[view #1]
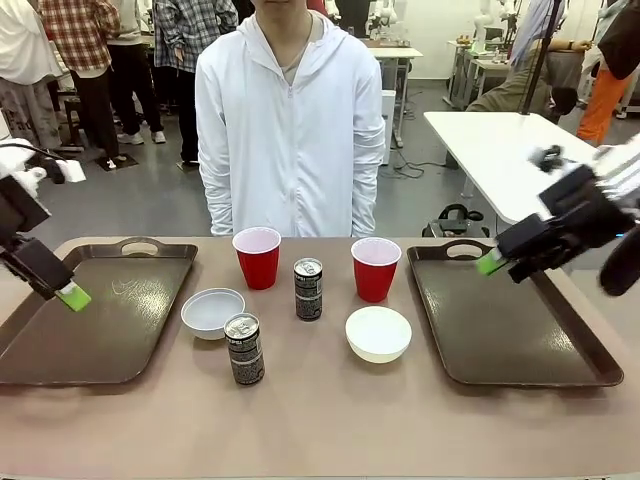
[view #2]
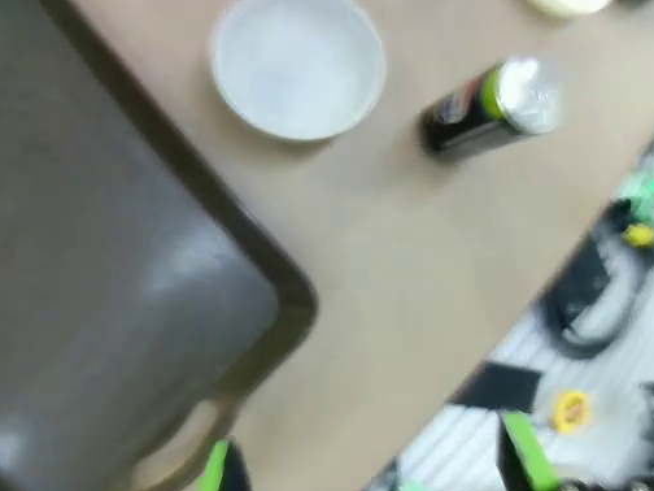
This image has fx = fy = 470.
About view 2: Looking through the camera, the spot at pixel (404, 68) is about 32.6 cm away.
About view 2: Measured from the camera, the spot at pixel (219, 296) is 30.0 cm away.
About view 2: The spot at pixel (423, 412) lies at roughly 34.3 cm from the camera.
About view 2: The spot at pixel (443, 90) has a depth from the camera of 33.5 cm.
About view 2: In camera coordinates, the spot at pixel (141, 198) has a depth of 28.3 cm.
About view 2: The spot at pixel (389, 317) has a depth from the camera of 33.1 cm.
